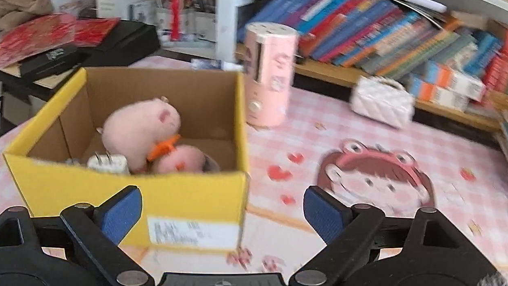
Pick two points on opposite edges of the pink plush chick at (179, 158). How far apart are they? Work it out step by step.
Actual size ~ 5.7 cm
Edges: (157, 159), (205, 158)
Size in pixels = sqrt((205 - 157)**2 + (159 - 158)**2) = 48 px
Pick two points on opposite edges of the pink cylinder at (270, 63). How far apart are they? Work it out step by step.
Actual size ~ 17.1 cm
Edges: (267, 126), (272, 23)
Size in pixels = sqrt((272 - 267)**2 + (126 - 23)**2) = 103 px
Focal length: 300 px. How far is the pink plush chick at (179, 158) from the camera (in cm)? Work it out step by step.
Depth = focal length * actual size / size in pixels = 300 * 5.7 / 48 = 35.6 cm
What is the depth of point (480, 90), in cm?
47.3
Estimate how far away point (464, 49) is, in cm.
50.3
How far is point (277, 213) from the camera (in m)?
0.35
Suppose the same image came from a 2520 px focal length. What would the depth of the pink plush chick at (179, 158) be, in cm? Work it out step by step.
Depth = focal length * actual size / size in pixels = 2520 * 5.7 / 48 = 299.2 cm
